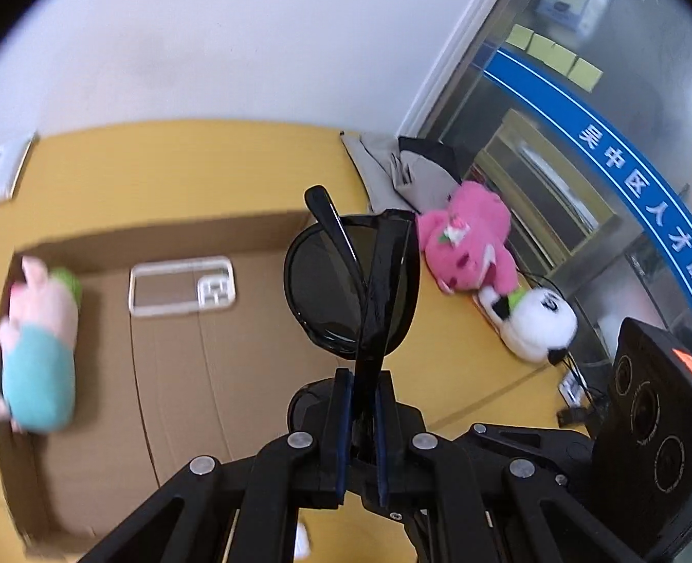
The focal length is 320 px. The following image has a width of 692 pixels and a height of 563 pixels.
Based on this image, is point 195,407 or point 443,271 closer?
point 195,407

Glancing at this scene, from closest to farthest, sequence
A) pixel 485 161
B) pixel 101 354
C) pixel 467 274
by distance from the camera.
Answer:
pixel 101 354 → pixel 467 274 → pixel 485 161

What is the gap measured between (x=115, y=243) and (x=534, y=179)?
0.86 metres

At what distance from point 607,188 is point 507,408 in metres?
0.52

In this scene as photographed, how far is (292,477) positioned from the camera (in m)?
0.06

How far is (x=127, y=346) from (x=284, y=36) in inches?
27.16

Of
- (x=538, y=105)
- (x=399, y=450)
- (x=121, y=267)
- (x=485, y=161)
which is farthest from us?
(x=485, y=161)

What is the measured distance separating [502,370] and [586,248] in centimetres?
36.7

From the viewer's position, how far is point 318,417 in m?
0.09

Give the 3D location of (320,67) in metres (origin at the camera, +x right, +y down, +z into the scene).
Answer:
(-0.071, -0.533, 0.651)

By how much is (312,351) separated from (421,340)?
177 millimetres

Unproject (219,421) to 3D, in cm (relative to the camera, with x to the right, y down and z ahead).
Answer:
(-14.2, 15.3, 30.3)

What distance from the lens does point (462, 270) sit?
50.4cm

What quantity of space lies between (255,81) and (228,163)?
0.25 meters

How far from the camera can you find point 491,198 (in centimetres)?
59.3

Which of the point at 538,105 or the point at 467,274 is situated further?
the point at 538,105

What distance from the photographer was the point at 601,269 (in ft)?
1.74

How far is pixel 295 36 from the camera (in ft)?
1.83

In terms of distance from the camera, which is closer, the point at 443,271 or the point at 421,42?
the point at 443,271

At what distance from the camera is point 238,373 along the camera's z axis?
13.56 inches

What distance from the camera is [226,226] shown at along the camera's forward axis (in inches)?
15.48

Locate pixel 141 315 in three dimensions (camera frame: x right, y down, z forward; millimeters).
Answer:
(-259, 41, 335)

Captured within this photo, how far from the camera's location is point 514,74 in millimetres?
620
